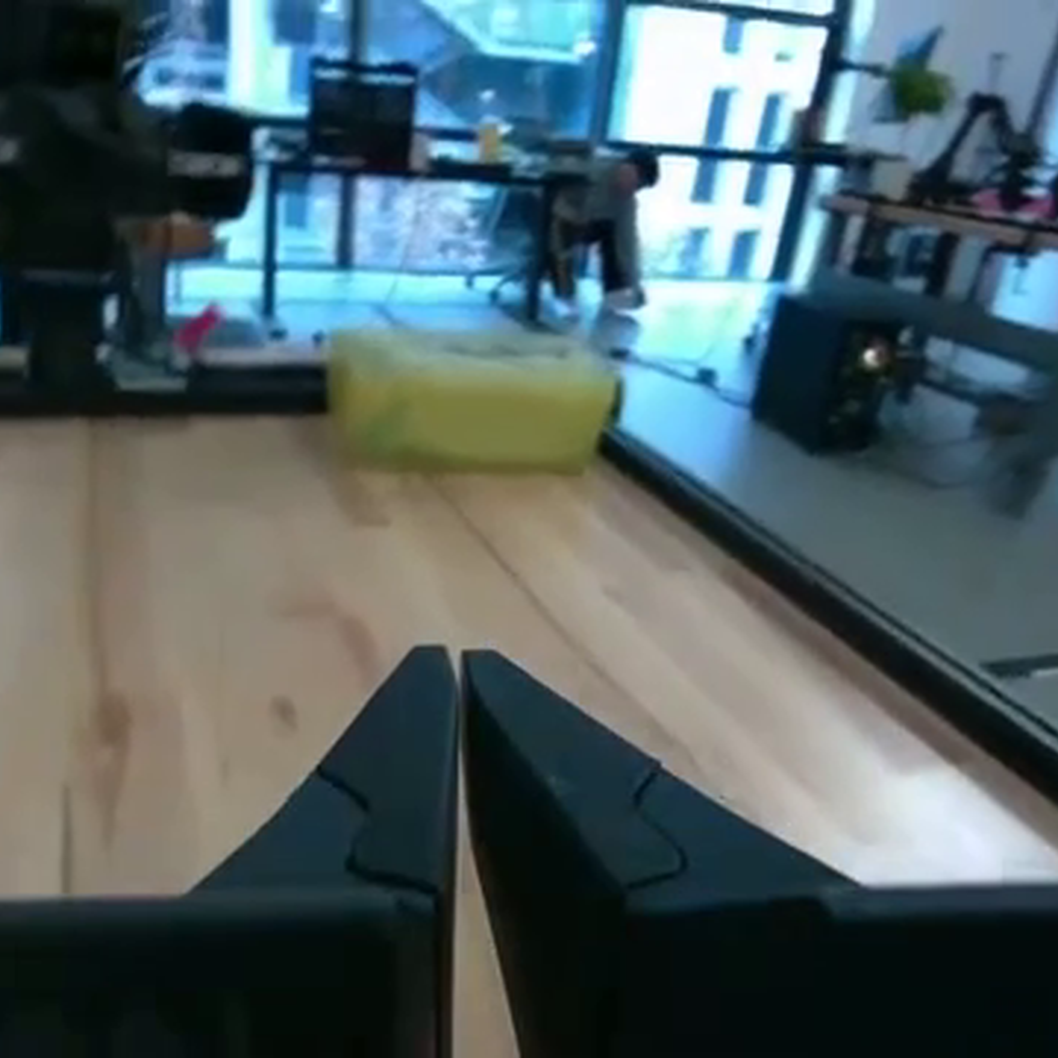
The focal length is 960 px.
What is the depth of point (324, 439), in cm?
66.8
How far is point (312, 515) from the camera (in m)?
0.550
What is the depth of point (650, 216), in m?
4.557
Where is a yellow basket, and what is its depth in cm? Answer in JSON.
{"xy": [454, 401], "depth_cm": 61.5}
